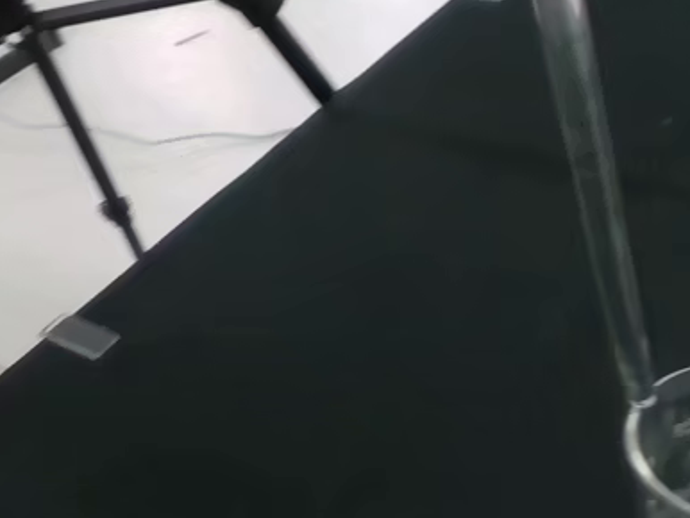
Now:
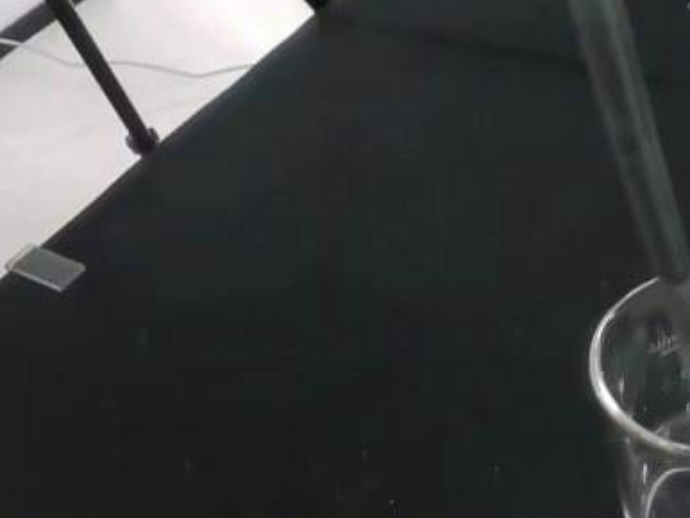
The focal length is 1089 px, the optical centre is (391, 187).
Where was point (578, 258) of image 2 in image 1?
[579, 345]
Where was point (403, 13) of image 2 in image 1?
[405, 111]
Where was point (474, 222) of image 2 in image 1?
[484, 309]
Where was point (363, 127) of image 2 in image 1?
[375, 217]
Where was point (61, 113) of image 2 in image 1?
[10, 173]
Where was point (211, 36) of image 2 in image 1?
[164, 104]
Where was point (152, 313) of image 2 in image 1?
[187, 382]
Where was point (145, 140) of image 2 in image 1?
[118, 208]
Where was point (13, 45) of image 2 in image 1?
out of view
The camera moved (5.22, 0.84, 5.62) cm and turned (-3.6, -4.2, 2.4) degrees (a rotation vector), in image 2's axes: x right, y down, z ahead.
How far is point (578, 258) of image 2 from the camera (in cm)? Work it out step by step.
Match in image 1: (579, 345)
Lens distortion: small
Corrected for the turn = (579, 345) rotated by (3.6, 4.2, -2.4) degrees = (666, 268)
Disparity in x = 666 - 578 = 88 px
Pixels from centre = 666 - 391 = 275 px
Depth = (focal length * move right - pixels from centre * move ahead) / disparity = (1089 * 5.22 - 275 * 5.62) / 88 = (5684.58 - 1545.5) / 88 = 4139.08 / 88 = 47.0 cm
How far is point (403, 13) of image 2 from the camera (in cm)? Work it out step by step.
Match in image 1: (405, 111)
Lens distortion: small
Corrected for the turn = (405, 111) rotated by (3.6, 4.2, -2.4) degrees = (481, 39)
Disparity in x = 481 - 403 = 78 px
Pixels from centre = 481 - 391 = 90 px
Depth = (focal length * move right - pixels from centre * move ahead) / disparity = (1089 * 5.22 - 90 * 5.62) / 78 = (5684.58 - 505.8) / 78 = 5178.78 / 78 = 66.4 cm
